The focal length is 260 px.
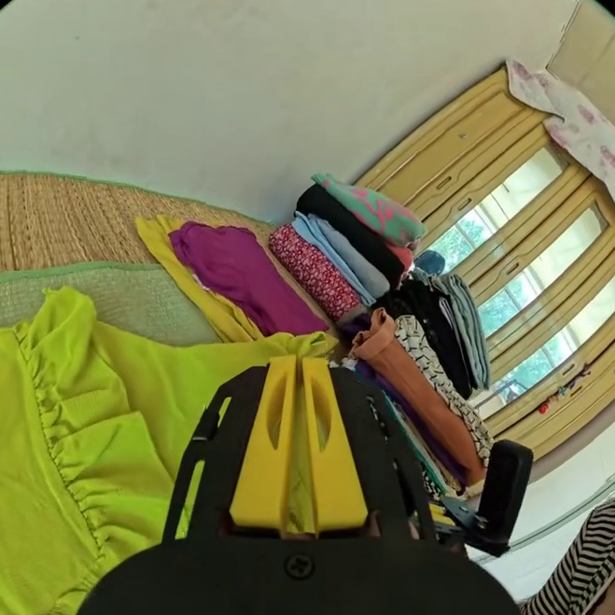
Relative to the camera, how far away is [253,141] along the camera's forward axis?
2.149ft

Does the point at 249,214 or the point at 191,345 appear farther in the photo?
the point at 249,214

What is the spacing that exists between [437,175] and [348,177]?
393 millimetres

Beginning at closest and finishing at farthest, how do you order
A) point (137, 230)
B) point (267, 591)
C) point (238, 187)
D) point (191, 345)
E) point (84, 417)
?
point (267, 591) → point (84, 417) → point (191, 345) → point (137, 230) → point (238, 187)

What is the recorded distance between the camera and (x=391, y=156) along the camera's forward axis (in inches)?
43.98

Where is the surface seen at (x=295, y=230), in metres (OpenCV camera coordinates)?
(-0.035, -0.233, 0.785)

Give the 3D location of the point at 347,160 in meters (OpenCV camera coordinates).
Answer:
(0.166, -0.622, 1.029)

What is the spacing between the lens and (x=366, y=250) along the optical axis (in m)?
0.77

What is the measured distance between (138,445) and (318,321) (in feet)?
1.57

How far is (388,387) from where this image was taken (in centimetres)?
42.0

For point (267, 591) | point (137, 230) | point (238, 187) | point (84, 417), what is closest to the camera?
point (267, 591)

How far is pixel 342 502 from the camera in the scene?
0.06 metres

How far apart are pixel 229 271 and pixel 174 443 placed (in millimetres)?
297

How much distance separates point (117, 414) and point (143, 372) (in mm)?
55

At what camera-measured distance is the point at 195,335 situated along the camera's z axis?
0.33 metres

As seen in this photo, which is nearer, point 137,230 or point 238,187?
point 137,230

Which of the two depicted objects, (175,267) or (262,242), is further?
(262,242)

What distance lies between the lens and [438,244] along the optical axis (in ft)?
3.76

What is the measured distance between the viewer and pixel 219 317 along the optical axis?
36.3 cm

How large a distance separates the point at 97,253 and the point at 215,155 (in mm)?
443

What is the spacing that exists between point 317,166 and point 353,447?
104.5 cm

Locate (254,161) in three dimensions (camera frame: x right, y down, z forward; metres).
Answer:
(-0.149, -0.433, 0.720)

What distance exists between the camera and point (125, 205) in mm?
422
